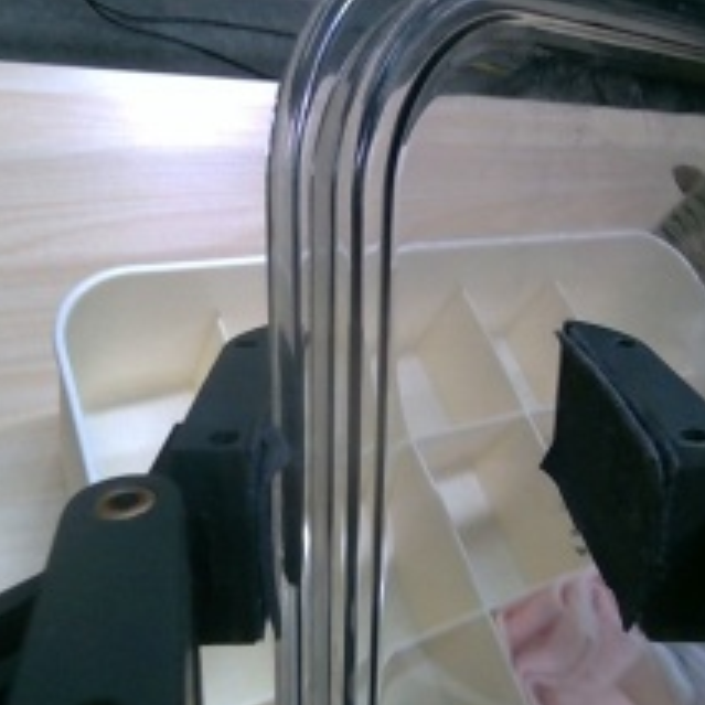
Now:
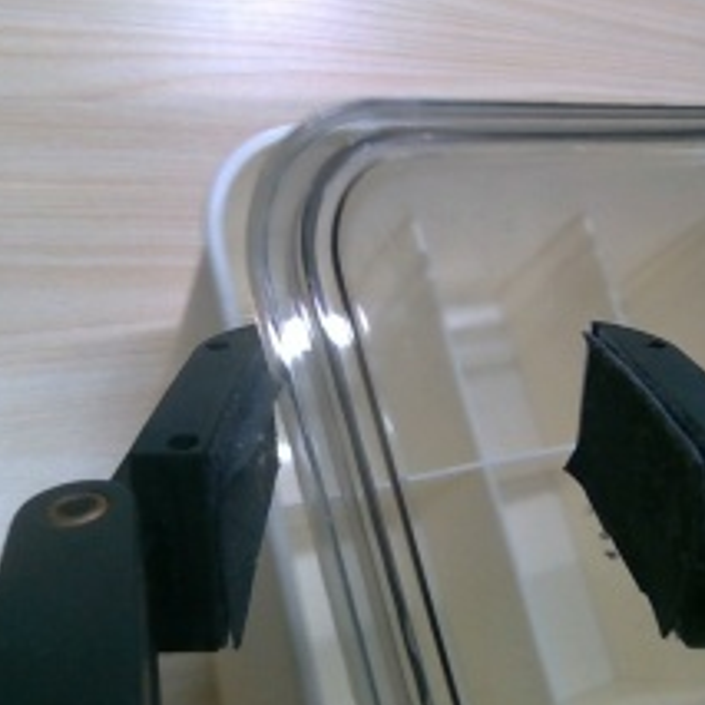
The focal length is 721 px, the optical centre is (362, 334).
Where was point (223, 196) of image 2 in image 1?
[67, 315]
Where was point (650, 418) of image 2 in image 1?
on the gripper
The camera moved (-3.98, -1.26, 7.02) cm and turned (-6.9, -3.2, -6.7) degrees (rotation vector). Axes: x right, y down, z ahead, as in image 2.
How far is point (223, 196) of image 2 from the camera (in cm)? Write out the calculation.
Match in image 1: (67, 315)
Lens distortion: small
Corrected for the turn = (67, 315) rotated by (6.9, 3.2, 6.7) degrees = (119, 197)
Shift in x = 119 - 223 = -104 px
Pixels from centre = 119 - 362 = -243 px
Depth = (focal length · move right - pixels from centre · move ahead) / shift = (721 · (-3.98) - (-243) · 7.02) / (-104) = (-2869.58 - (-1705.86)) / (-104) = -1163.72 / (-104) = 11.2 cm
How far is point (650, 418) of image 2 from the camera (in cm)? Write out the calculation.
Match in image 1: it moves with the camera, so can't triangulate
Estimated depth ≈ 8.3 cm
